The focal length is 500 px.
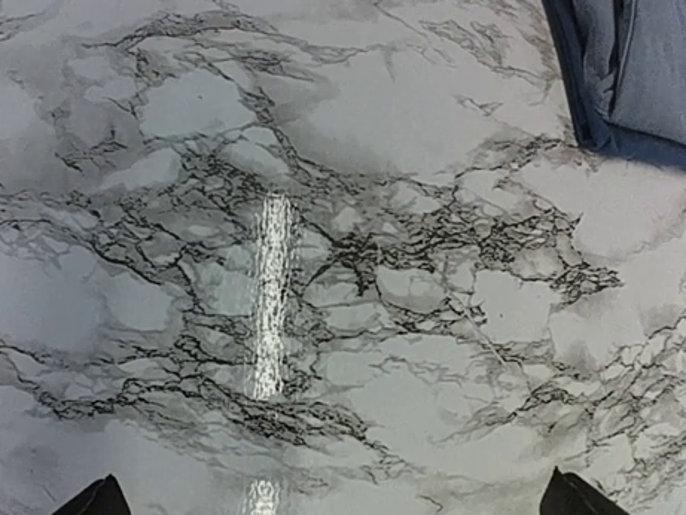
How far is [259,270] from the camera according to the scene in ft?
0.772

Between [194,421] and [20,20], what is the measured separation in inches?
9.26

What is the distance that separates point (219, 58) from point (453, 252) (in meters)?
0.165

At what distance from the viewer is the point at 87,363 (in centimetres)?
20.2

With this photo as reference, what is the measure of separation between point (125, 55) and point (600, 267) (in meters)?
0.316

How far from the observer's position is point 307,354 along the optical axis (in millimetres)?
234

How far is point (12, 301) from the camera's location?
0.641 feet

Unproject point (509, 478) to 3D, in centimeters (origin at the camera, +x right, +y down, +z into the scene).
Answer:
(9.4, 12.5, 25.5)

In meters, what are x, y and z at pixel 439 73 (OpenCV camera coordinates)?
(0.060, -0.113, 0.293)

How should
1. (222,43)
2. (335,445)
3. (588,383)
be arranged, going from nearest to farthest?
(335,445), (222,43), (588,383)

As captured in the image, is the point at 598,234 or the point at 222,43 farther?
the point at 598,234

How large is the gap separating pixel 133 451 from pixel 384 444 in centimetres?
12.0

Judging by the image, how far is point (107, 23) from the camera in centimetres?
23.4

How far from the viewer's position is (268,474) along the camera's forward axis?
21.7 centimetres

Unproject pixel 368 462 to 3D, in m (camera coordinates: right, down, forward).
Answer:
(0.013, 0.100, 0.233)

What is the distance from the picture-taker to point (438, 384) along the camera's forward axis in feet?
0.827

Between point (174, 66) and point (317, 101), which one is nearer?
point (174, 66)

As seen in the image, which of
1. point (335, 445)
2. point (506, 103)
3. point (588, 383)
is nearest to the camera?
point (335, 445)

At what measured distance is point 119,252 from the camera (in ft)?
0.709

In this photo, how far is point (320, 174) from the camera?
0.255m

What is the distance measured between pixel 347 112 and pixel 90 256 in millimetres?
153

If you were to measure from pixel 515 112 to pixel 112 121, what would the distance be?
0.798 ft

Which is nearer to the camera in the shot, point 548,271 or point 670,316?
point 548,271
